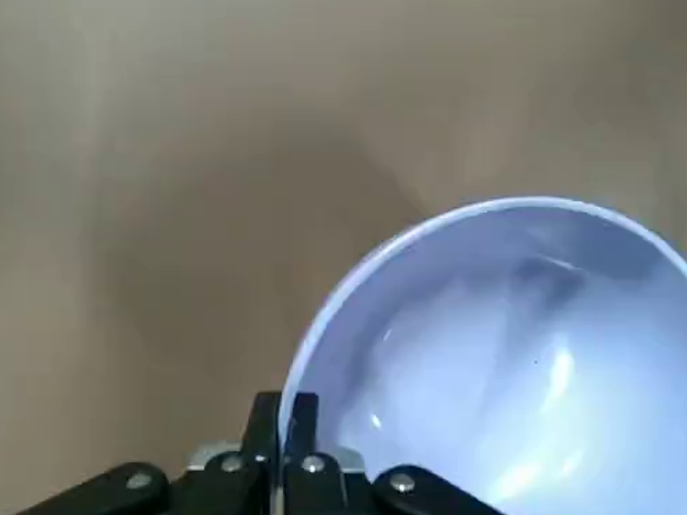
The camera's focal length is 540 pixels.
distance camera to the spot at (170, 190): 8 inches.
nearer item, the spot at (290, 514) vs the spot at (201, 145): The spot at (290, 514).
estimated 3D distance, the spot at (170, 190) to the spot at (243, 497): 5 inches.
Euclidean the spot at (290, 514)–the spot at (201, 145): 6 inches.
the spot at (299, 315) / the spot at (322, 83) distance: 4 inches.
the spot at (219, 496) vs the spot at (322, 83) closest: The spot at (219, 496).
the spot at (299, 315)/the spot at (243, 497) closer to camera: The spot at (243, 497).
